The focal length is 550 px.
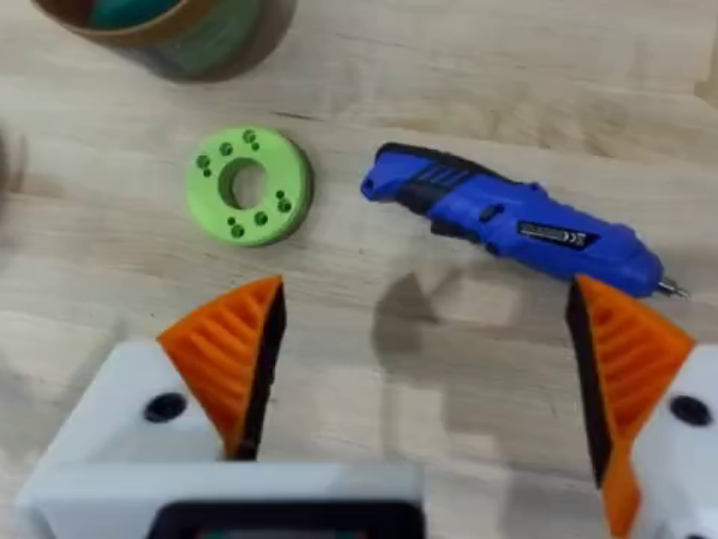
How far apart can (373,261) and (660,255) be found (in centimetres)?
20.1

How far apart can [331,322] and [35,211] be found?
252 millimetres

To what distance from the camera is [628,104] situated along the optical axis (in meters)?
0.368

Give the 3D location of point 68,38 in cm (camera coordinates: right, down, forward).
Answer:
(-22.9, -18.4, 45.5)

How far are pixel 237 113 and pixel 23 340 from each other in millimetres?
242

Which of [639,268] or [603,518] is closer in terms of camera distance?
[639,268]

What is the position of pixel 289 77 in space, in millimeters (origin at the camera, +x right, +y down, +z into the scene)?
(-52, -146, 418)

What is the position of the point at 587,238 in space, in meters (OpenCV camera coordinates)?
(0.127, -0.017, 0.294)

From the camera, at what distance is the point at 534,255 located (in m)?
0.310

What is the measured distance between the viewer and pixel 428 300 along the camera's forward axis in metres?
0.391

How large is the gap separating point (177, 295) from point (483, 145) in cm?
25.4

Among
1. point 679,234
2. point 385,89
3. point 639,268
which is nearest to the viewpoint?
point 639,268

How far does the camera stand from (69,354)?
44.3 centimetres

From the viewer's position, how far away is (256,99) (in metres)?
0.423

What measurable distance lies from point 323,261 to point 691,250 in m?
0.259

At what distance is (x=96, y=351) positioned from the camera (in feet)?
1.440

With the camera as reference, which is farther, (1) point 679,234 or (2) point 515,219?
(1) point 679,234

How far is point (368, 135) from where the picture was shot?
40.4cm

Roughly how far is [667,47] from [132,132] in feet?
1.320

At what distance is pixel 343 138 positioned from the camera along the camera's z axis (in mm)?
408

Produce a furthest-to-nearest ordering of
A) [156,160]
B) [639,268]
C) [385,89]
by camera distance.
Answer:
[156,160] > [385,89] > [639,268]

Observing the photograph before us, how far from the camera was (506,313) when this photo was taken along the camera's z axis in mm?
379

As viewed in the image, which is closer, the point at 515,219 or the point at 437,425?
the point at 515,219
